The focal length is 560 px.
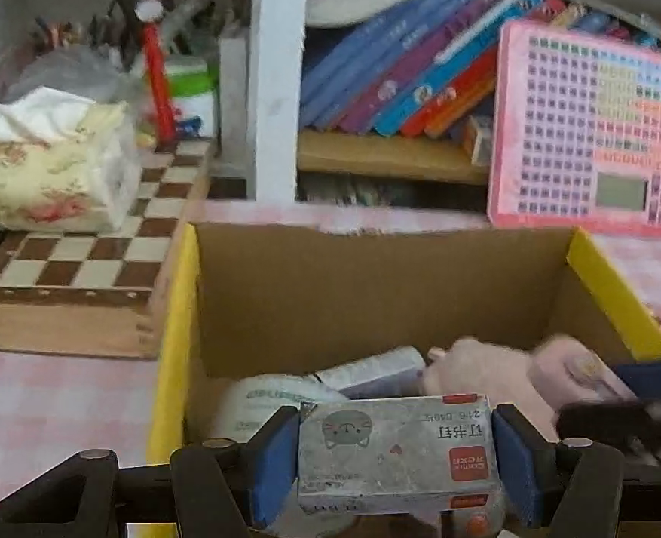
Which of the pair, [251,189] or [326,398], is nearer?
[326,398]

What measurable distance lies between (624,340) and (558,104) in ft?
1.117

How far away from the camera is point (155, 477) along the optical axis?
3.64 inches

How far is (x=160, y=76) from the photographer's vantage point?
50.8cm

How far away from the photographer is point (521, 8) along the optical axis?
0.534 meters

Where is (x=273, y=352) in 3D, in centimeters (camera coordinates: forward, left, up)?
(35.2, 3.6, -5.2)

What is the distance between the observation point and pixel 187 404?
0.233m

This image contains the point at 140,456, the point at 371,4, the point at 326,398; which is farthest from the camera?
the point at 371,4

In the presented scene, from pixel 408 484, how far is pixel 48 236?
1.223 feet

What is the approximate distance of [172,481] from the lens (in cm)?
8.8

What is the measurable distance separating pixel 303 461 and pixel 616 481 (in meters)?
0.078

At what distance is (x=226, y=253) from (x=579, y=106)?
16.39 inches

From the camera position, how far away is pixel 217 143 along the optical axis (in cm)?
60.0

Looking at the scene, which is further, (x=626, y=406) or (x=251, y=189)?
(x=251, y=189)

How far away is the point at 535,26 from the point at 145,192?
409 mm

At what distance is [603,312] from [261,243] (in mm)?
195

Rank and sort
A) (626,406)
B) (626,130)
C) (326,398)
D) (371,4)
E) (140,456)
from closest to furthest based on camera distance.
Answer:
(626,406), (326,398), (140,456), (371,4), (626,130)

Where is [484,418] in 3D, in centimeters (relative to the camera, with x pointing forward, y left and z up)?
(13.6, -3.8, -3.8)

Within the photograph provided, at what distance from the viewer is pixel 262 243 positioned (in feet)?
1.006

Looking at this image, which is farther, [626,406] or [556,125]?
[556,125]

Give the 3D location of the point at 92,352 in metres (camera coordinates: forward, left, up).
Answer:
(0.364, 0.166, -0.056)

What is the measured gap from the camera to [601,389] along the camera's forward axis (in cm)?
17.0

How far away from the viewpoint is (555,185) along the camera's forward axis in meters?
0.545
